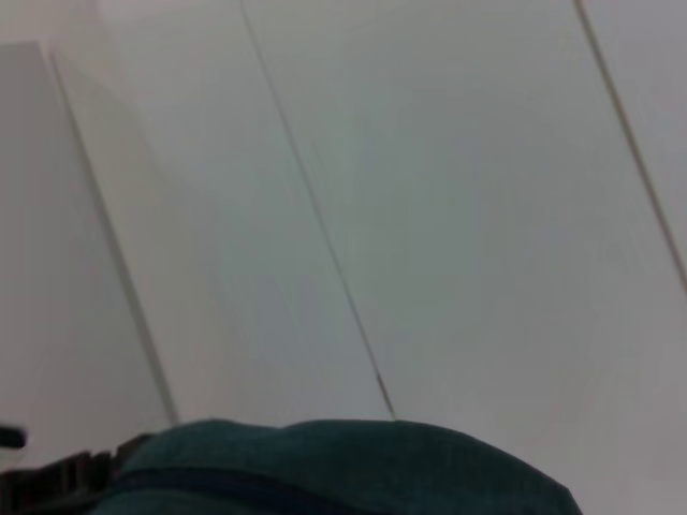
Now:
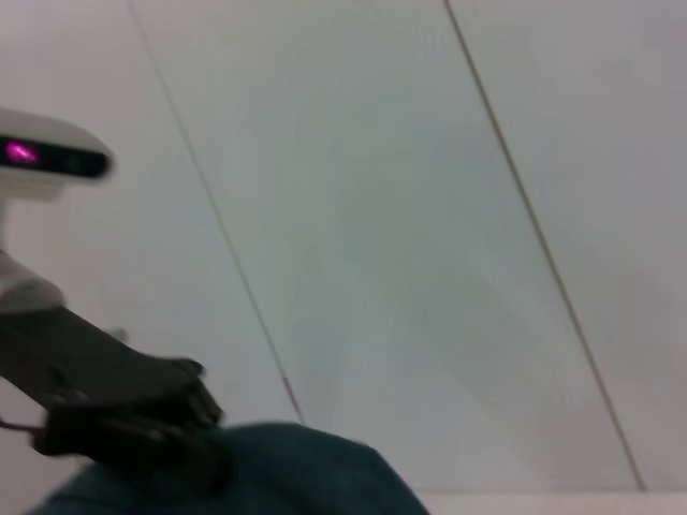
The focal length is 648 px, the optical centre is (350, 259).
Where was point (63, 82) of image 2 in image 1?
[173, 64]
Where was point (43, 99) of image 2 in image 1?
[153, 81]
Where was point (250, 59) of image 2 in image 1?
[361, 47]
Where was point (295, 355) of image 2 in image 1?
[389, 354]
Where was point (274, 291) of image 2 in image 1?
[370, 287]
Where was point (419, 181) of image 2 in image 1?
[537, 184]
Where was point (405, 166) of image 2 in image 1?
[522, 167]
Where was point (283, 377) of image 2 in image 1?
[375, 374]
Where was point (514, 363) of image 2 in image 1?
[633, 388]
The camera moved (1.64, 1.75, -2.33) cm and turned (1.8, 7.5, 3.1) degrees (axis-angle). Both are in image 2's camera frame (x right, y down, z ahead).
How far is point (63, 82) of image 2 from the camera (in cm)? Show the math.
In image 1: (173, 64)
Lens distortion: small
Corrected for the turn = (173, 64) rotated by (-1.8, -7.5, -3.1) degrees = (70, 90)
Disparity in y = 90 - 82 = 8 px, too small to triangulate
Estimated depth ~ 83.8 cm
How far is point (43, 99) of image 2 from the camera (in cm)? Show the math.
In image 1: (153, 81)
Lens distortion: small
Corrected for the turn = (153, 81) rotated by (-1.8, -7.5, -3.1) degrees = (49, 108)
Disparity in y = 108 - 99 = 9 px, too small to triangulate
Estimated depth ~ 88.1 cm
